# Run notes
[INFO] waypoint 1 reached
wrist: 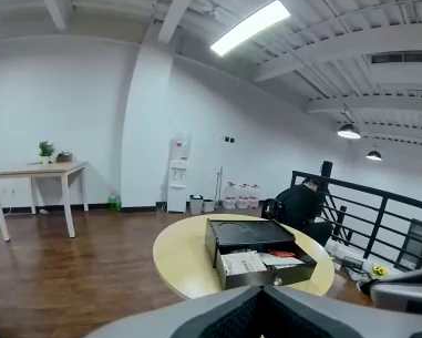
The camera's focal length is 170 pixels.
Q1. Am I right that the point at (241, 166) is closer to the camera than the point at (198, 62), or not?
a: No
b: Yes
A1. a: No

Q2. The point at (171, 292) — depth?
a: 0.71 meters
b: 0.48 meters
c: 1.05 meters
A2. c: 1.05 meters

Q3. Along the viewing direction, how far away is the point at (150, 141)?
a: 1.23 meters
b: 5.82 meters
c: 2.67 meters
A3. c: 2.67 meters

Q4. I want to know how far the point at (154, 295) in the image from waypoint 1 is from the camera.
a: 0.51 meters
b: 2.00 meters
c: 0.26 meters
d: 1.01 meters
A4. d: 1.01 meters

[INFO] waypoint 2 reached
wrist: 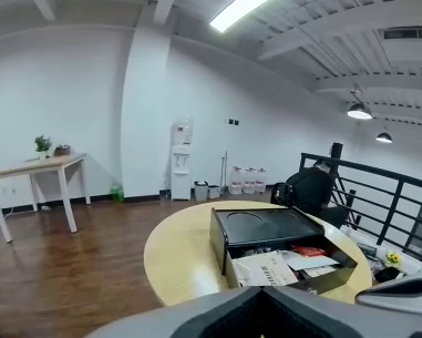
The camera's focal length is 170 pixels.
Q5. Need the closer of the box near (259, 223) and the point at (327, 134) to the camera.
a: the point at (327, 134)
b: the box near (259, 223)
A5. b: the box near (259, 223)

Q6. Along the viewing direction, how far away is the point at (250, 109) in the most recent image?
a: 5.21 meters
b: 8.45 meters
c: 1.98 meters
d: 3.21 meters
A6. d: 3.21 meters

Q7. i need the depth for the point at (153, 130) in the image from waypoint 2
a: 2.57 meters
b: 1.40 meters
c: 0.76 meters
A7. a: 2.57 meters

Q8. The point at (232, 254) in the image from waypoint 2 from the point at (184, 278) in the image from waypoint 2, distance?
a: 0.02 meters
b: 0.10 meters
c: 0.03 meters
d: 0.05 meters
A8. b: 0.10 meters

